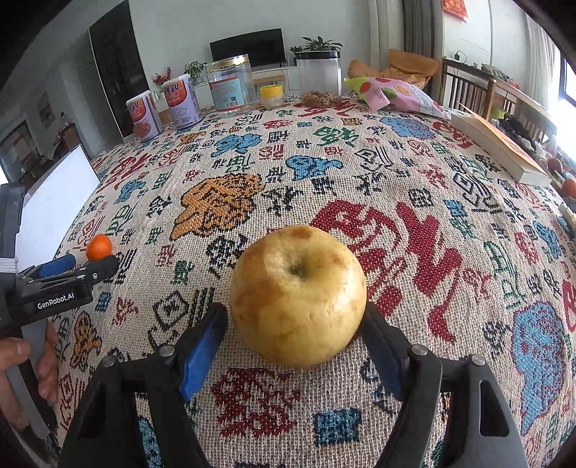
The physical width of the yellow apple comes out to 0.060 m.
